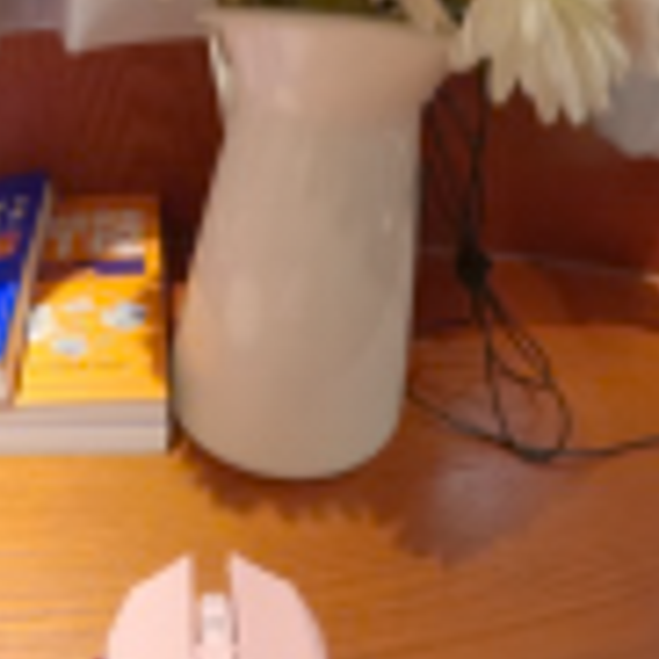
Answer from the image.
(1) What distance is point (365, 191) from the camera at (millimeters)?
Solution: Approximately 248mm.
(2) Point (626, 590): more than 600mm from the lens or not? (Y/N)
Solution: N
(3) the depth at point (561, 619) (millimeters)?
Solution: Depth: 277mm.
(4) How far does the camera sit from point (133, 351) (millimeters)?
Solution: About 315mm.
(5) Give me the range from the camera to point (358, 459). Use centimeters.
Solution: Estimated at 32.1cm.
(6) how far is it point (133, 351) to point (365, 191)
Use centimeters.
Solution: ~14.8cm
